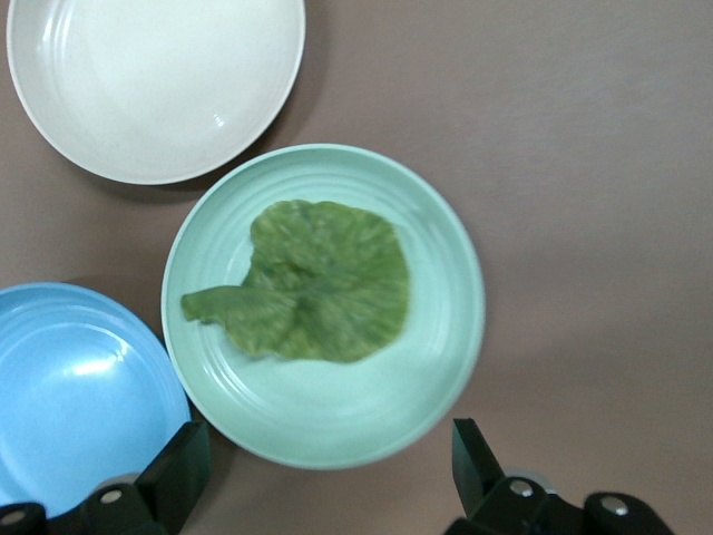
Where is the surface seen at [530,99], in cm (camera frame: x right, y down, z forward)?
(11.2, -11.0, 27.9)

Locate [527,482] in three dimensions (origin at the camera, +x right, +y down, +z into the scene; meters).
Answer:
(0.041, 0.052, 0.105)

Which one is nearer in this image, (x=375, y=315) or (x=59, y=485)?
(x=375, y=315)

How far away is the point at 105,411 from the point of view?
297mm

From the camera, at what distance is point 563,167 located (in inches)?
10.85

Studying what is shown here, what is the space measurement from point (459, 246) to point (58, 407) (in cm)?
29.6

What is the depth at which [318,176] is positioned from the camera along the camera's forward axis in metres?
0.27

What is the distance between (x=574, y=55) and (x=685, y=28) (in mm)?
69

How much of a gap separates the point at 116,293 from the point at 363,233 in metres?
0.18

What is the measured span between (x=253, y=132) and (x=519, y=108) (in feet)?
0.57

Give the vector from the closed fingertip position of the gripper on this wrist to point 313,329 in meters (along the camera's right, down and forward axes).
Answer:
(-0.018, -0.022, 0.108)

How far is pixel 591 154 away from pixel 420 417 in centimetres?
19.8

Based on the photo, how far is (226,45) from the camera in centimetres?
28.9

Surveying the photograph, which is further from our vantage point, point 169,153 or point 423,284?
point 169,153

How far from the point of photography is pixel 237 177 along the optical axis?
269 mm

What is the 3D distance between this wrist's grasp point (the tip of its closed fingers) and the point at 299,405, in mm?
119

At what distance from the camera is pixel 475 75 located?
0.28m

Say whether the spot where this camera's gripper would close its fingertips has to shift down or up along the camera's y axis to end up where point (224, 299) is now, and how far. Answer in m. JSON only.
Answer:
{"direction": "up", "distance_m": 0.041}

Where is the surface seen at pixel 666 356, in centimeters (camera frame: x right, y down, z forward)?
(19.2, 5.4, 26.7)

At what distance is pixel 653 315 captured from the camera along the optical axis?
26.8cm

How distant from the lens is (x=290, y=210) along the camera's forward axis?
27.5cm

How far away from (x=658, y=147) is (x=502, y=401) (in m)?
0.19

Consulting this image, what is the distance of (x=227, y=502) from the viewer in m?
0.29

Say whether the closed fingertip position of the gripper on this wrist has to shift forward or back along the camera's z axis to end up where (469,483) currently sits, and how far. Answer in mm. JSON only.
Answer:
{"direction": "back", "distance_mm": 39}
